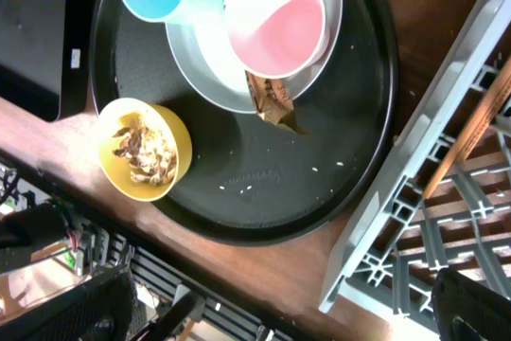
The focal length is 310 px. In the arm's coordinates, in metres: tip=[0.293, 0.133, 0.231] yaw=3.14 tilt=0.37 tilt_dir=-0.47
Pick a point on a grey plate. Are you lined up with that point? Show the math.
Grey plate: pixel (232, 99)
Where the gripper would land: (356, 145)
Offset right in the image ≈ -0.133 m
Offset up in the image ≈ 0.043 m
Image right, in the arm's axes = (cos(yaw), sin(yaw)) = (cos(3.14), sin(3.14)) = (-1.000, 0.002)
Image up, in the arm's axes = (-sin(yaw), cos(yaw)) = (-0.002, -1.000)
Move = offset right · image right + offset up · image up = -0.133 · (-1.000, 0.002) + 0.043 · (-0.002, -1.000) = (0.133, -0.043) m
Target = tip + move = (0.293, 0.133) + (0.133, -0.043) = (0.426, 0.090) m
Length of the move = √(0.133² + (-0.043)²) = 0.140 m
Lined up (within 0.02 m)? 0.140 ≥ 0.02, so no
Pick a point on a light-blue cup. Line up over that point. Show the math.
Light-blue cup: pixel (185, 13)
Where the gripper would land: (356, 145)
Offset right in the image ≈ -0.140 m
Offset up in the image ≈ 0.117 m
Image right, in the arm's axes = (cos(yaw), sin(yaw)) = (cos(3.14), sin(3.14)) = (-1.000, 0.002)
Image up, in the arm's axes = (-sin(yaw), cos(yaw)) = (-0.002, -1.000)
Move = offset right · image right + offset up · image up = -0.140 · (-1.000, 0.002) + 0.117 · (-0.002, -1.000) = (0.140, -0.117) m
Target = tip + move = (0.293, 0.133) + (0.140, -0.117) = (0.433, 0.016) m
Length of the move = √(0.140² + (-0.117)²) = 0.182 m
Already lined up (within 0.02 m)? 0.182 ≥ 0.02, so no
